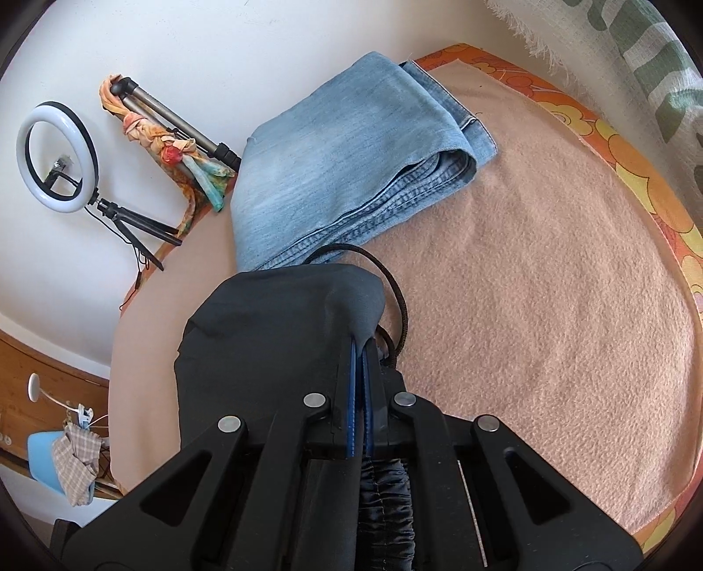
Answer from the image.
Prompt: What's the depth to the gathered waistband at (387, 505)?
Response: About 4.2 inches from the camera.

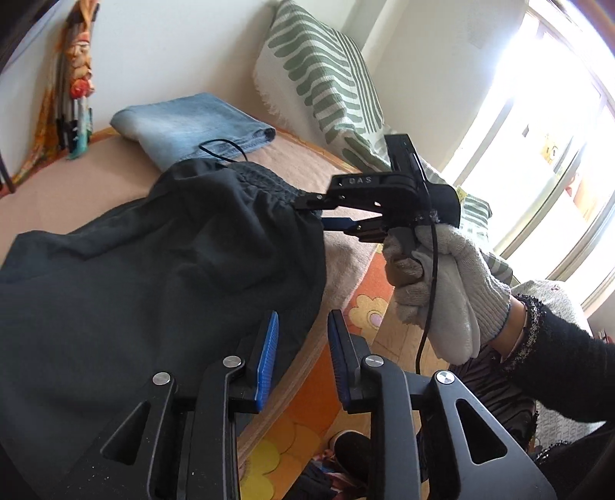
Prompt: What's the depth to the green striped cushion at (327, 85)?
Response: About 20.8 inches from the camera.

